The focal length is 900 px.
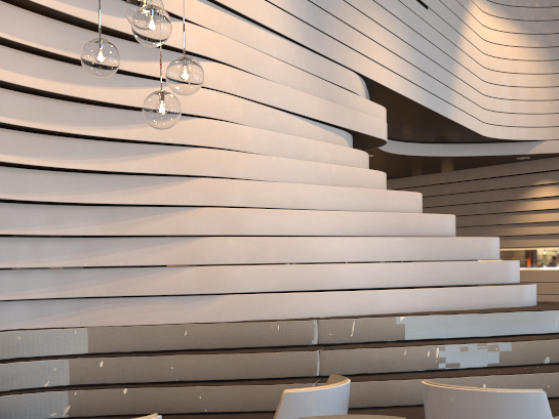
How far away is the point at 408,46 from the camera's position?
30.2 feet

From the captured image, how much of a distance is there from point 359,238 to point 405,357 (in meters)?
0.92

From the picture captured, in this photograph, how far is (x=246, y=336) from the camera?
18.2 feet

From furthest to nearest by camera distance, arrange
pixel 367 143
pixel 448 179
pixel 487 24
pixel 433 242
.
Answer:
pixel 448 179
pixel 487 24
pixel 367 143
pixel 433 242

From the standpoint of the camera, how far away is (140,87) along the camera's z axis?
519cm

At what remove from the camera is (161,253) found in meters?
5.42

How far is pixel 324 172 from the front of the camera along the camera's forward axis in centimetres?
653

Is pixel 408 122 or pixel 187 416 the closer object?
pixel 187 416

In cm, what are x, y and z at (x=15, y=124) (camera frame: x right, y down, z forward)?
(-133, -43, 456)

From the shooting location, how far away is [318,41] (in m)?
7.12

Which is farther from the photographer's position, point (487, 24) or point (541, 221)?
point (541, 221)

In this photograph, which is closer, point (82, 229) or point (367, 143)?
point (82, 229)

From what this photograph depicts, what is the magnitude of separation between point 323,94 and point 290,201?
4.76ft

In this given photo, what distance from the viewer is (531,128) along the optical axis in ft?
41.3

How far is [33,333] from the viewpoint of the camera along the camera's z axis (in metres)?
5.16

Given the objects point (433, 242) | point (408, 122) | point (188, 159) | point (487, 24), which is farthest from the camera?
point (487, 24)

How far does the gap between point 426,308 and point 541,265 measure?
336 inches

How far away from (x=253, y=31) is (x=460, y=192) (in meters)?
9.16

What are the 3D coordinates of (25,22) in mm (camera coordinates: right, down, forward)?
(-1232, -904, 4428)

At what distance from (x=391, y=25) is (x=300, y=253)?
360 cm

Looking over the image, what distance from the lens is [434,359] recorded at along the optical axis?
5.74 meters

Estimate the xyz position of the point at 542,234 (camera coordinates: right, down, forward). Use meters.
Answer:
(3.91, 0.38, 13.66)

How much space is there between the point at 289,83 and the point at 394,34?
2.56m
